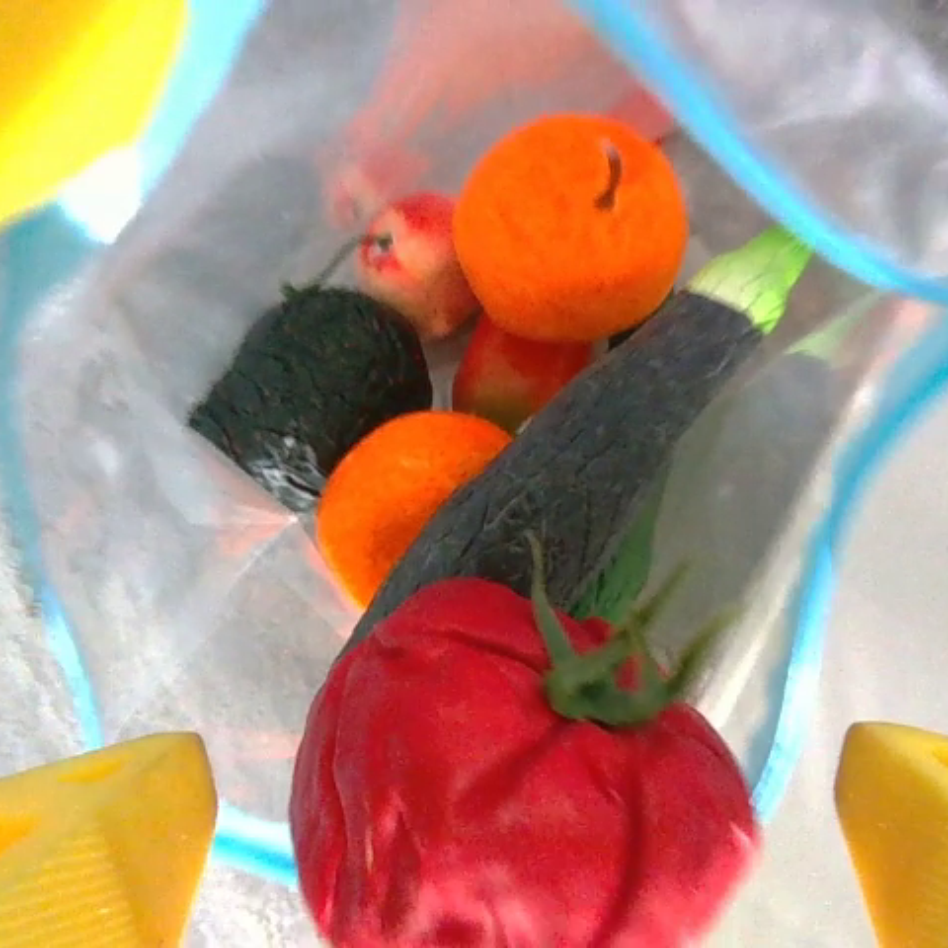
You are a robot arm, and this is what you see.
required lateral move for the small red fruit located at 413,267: Left
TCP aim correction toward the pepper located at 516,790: Left 0.1 cm, down 1.1 cm
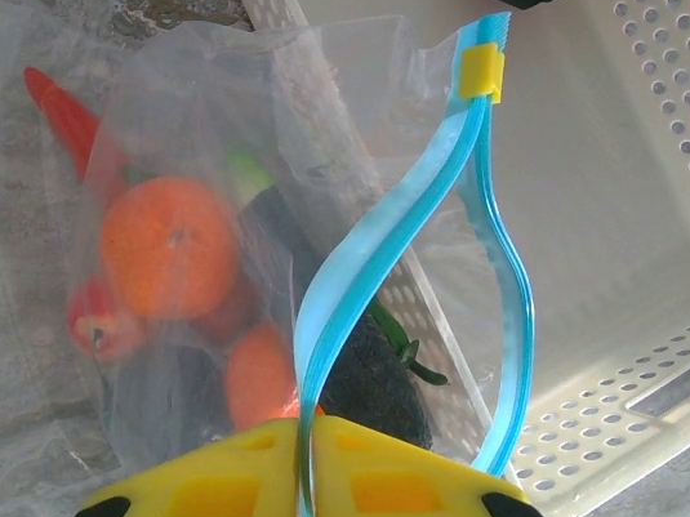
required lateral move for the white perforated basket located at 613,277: Right
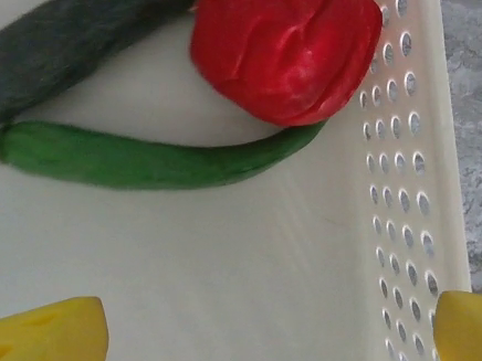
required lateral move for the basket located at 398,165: Right
